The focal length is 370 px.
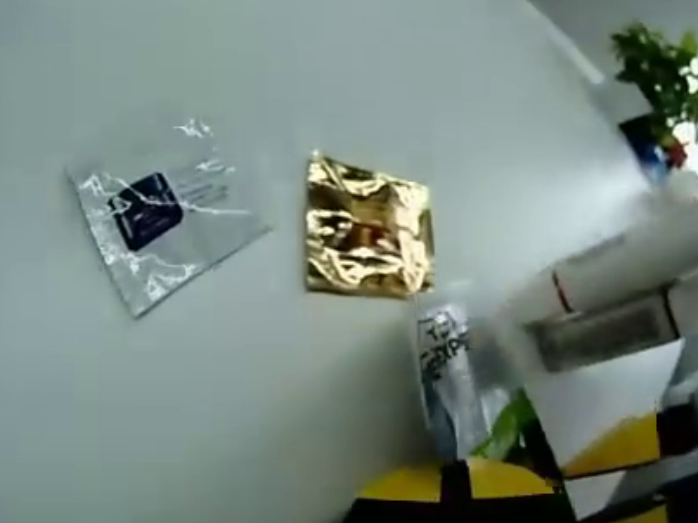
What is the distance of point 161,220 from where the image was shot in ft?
0.383

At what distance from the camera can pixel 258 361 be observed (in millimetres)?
115

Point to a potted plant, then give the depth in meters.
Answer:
[664,83], 0.587 meters

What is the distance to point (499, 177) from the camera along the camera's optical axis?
0.242 m

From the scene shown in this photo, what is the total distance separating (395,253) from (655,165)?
1.108 meters

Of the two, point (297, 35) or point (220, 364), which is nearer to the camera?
point (220, 364)

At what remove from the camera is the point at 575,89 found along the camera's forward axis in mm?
617

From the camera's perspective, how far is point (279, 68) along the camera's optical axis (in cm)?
17.5

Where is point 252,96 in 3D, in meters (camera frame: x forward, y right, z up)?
(0.158, -0.050, 0.078)

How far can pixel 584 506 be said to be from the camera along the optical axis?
15.6 centimetres

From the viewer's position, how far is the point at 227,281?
121 mm

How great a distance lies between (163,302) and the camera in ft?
0.352

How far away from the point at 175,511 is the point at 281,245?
99 millimetres

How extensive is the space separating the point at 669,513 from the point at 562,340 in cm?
11.3

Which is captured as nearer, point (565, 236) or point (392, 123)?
point (392, 123)

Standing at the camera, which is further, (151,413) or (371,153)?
(371,153)

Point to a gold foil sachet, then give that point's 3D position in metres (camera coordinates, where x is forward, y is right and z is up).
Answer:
(366, 229), at (0.158, 0.007, 0.014)

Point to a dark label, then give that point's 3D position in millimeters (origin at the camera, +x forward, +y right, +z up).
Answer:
(165, 212), at (119, -66, 19)

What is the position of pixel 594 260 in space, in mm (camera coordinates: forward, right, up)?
(146, 116, 3)

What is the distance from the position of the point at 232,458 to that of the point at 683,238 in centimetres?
19.1
